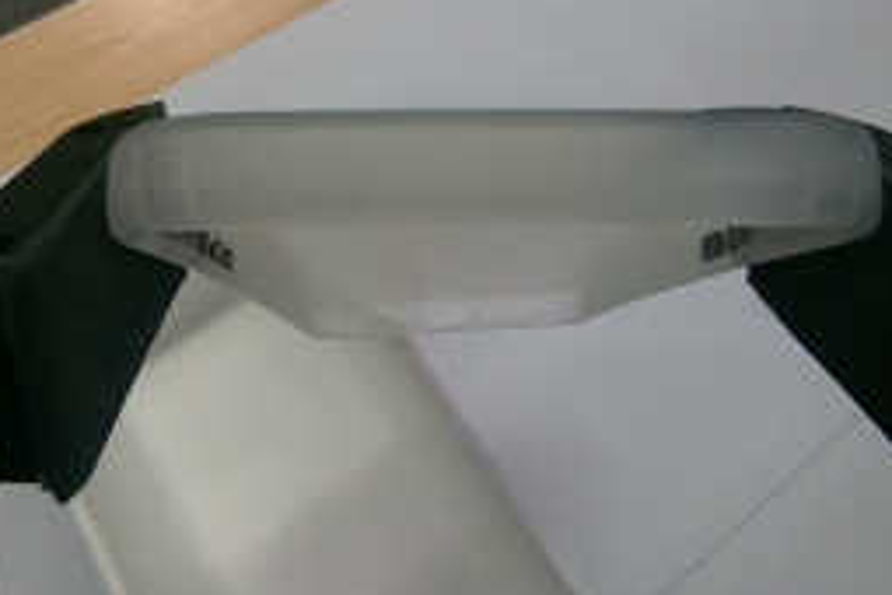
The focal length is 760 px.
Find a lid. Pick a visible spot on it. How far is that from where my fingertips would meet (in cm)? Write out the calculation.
Where the fingertips would meet: at (453, 184), depth ≈ 10.8 cm
Lid: at (491, 208), depth ≈ 7.7 cm
Forward = object depth - fingertip depth = 7.7 - 10.8 = -3.1 cm
Right of the fingertips ≈ 0.2 cm
Down from the fingertips ≈ 0.4 cm
Straight-line distance = √(forward² + right² + down²) = √((-3.1)² + 0.2² + 0.4²) = 3.1 cm
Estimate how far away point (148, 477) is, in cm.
27.9
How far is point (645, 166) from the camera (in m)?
0.077
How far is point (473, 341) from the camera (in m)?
0.307
